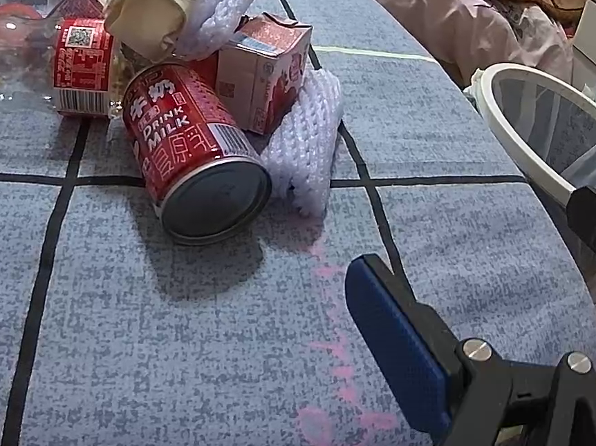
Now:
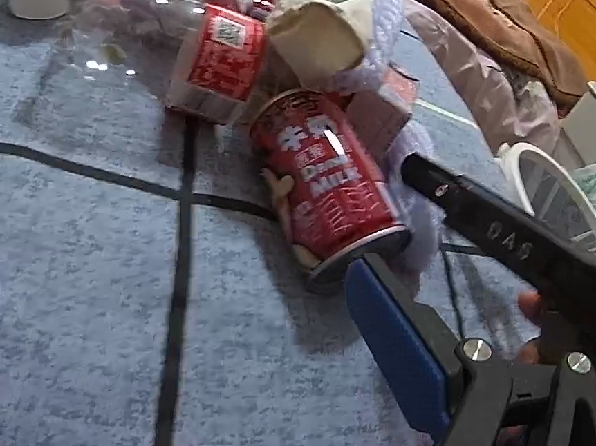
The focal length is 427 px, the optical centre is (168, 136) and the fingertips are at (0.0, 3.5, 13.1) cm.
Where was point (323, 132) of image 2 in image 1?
[162, 94]
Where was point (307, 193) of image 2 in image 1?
[146, 150]
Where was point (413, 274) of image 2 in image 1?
[314, 217]
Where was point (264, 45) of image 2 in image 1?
[111, 38]
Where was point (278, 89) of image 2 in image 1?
[134, 71]
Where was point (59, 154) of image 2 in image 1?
out of view
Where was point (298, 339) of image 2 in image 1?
[160, 287]
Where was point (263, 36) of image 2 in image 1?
[108, 31]
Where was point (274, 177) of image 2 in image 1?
[133, 147]
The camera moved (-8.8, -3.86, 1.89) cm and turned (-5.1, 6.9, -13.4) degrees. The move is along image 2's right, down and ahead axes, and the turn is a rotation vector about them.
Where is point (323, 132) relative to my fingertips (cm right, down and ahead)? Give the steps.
Same point in image 1: (162, 94)
Lens distortion: small
Corrected for the turn = (162, 94) rotated by (5.1, -6.9, 13.4) degrees = (125, 49)
Disparity in x = 125 - 323 = -198 px
Pixels from centre = 125 - 168 = -43 px
Depth = (focal length * move right - pixels from centre * move ahead) / disparity = (427 * (-8.8) - (-43) * 1.89) / (-198) = (-3757.6 - (-81.27)) / (-198) = -3676.33 / (-198) = 18.6 cm
Right of the camera ~ 7.1 cm
Down from the camera ~ -0.2 cm
From the fingertips = (right, down, depth) - fingertips = (7.1, -0.2, 18.6) - (0.0, 3.5, 13.1) = (7.1, -3.7, 5.5) cm
If I closed now, would that point be between the fingertips? no
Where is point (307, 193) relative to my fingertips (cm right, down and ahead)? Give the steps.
Same point in image 1: (146, 150)
Lens distortion: small
Corrected for the turn = (146, 150) rotated by (5.1, -6.9, 13.4) degrees = (96, 101)
Disparity in x = 96 - 307 = -211 px
Pixels from centre = 96 - 168 = -72 px
Depth = (focal length * move right - pixels from centre * move ahead) / disparity = (427 * (-8.8) - (-72) * 1.89) / (-211) = (-3757.6 - (-136.08)) / (-211) = -3621.52 / (-211) = 17.2 cm
Right of the camera ~ 5.8 cm
Down from the camera ~ 2.4 cm
From the fingertips = (right, down, depth) - fingertips = (5.8, 2.4, 17.2) - (0.0, 3.5, 13.1) = (5.8, -1.1, 4.1) cm
If I closed now, would that point be between the fingertips? no
